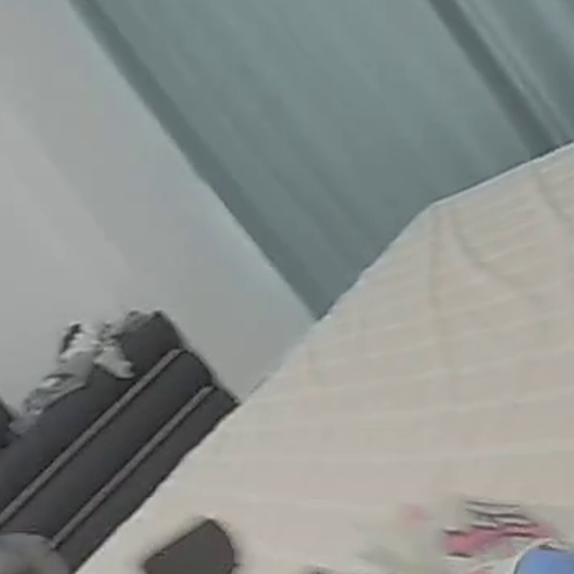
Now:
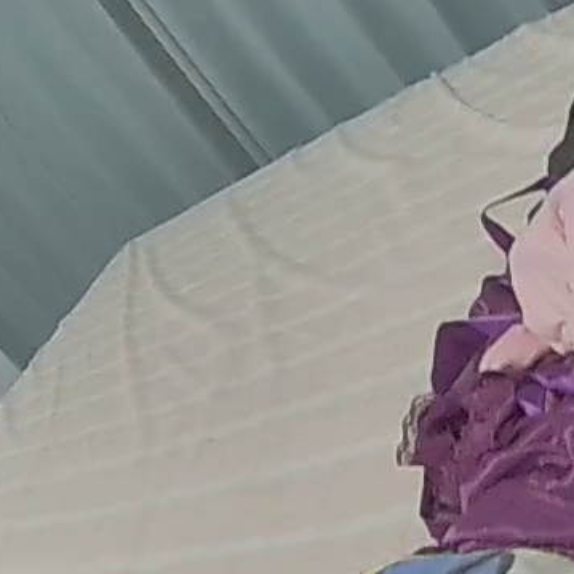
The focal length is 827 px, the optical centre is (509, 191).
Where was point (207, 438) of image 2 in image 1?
[514, 402]
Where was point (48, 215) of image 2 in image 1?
[352, 170]
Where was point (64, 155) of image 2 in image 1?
[372, 117]
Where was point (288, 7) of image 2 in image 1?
out of view
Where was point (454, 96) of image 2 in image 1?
out of view
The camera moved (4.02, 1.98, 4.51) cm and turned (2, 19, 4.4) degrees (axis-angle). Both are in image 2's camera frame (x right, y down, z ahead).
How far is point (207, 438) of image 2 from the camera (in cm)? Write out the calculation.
In image 1: (514, 402)
Lens distortion: too large to triangulate
Depth by eye ≈ 77.5 cm
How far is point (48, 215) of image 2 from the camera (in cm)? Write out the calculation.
In image 1: (352, 170)
Lens distortion: too large to triangulate
Depth by eye ≈ 222.9 cm
